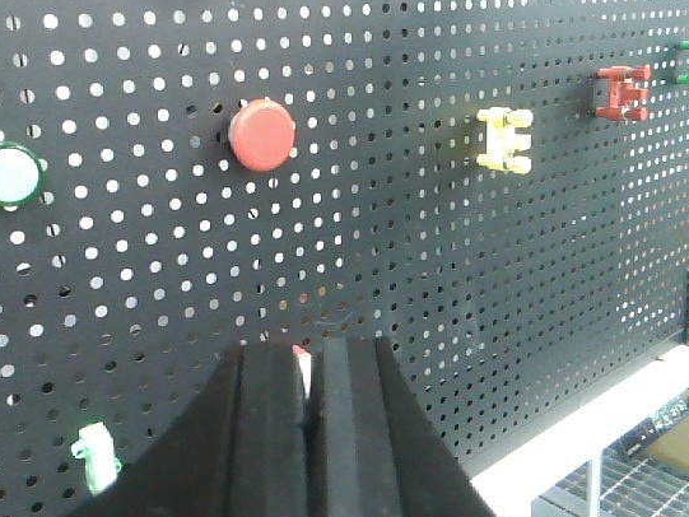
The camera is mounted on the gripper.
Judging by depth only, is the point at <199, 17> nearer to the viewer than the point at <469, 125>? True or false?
True.
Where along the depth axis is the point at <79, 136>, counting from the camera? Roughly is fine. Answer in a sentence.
In this image, the depth of the point at <79, 136> is roughly 29 cm.
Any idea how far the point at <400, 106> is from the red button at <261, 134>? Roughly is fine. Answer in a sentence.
In the real scene, the point at <400, 106> and the red button at <261, 134> are separated by 12 cm, point to point.
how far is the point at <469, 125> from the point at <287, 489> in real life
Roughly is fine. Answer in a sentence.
The actual distance between the point at <287, 489> and the point at <469, 125> is close to 42 cm.
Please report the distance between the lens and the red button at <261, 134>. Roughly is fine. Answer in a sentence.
The camera's distance to the red button at <261, 134> comes out to 33 cm.
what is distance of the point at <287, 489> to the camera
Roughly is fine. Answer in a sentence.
The distance from the camera to the point at <287, 489> is 7 cm.
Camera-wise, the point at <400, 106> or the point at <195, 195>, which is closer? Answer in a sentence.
The nearer to the camera, of the point at <400, 106> and the point at <195, 195>, is the point at <195, 195>.
